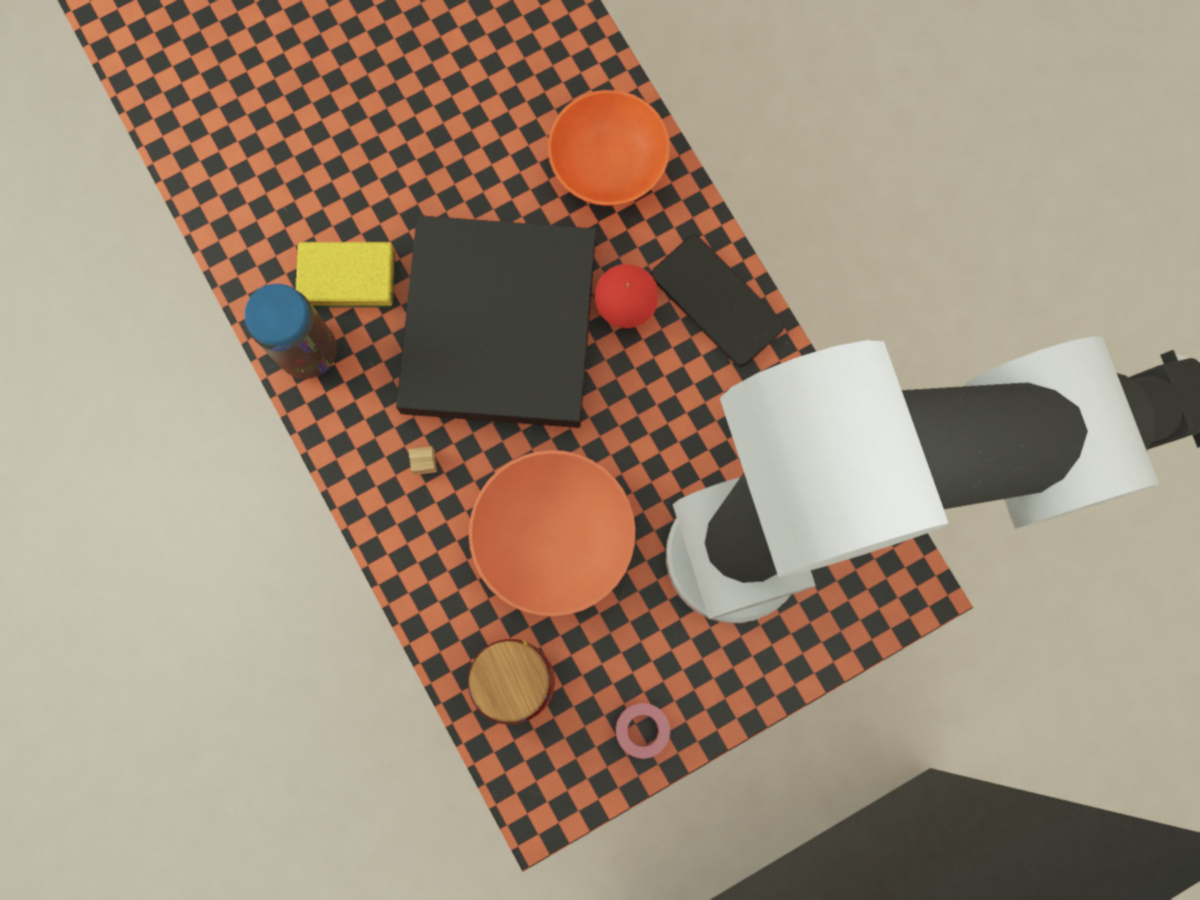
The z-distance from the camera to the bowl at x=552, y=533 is 1.38 m.
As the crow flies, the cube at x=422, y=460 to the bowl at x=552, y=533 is 0.16 m.
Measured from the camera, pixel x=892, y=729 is 2.07 m away.
